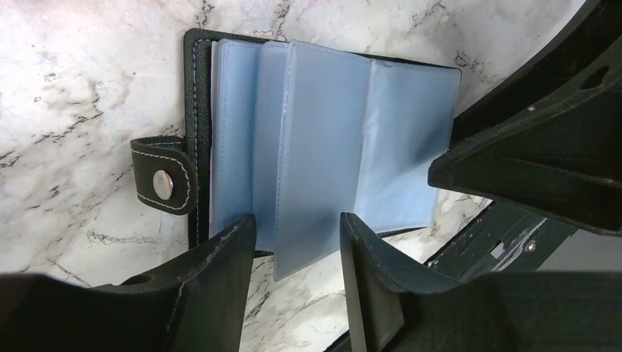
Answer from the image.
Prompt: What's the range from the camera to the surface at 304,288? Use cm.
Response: 18.8 cm

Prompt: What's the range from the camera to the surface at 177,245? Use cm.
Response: 14.4 cm

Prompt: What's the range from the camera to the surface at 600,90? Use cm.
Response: 11.0 cm

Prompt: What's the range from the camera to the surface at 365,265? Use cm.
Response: 8.8 cm

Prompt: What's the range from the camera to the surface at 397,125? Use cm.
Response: 17.0 cm

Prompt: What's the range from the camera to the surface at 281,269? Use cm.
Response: 15.0 cm

